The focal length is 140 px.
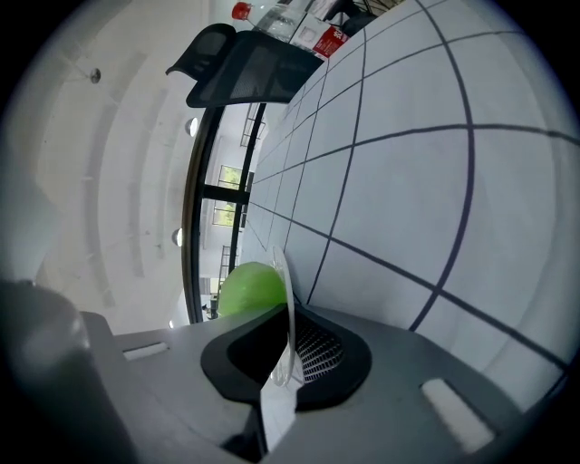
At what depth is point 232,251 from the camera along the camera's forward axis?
24.67 inches

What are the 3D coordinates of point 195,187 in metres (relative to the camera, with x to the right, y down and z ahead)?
(-0.379, -0.192, 0.475)

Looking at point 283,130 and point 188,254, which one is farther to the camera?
point 188,254

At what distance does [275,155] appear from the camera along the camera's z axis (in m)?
0.27

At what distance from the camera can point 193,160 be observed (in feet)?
1.48

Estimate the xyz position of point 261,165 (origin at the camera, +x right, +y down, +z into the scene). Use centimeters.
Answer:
(-8.4, -21.1, 38.8)

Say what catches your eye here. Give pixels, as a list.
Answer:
- vegetable [246,289]
- thin plate [288,290]

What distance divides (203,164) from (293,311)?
62.7 cm

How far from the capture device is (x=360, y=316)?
0.218 ft

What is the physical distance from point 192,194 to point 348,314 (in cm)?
62.3

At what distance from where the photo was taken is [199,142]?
442 millimetres

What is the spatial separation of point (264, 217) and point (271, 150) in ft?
0.57

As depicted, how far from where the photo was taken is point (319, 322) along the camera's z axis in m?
0.07

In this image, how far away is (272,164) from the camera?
270 mm

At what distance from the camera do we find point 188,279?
53.7 centimetres

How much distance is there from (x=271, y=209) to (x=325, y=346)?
20.1 cm
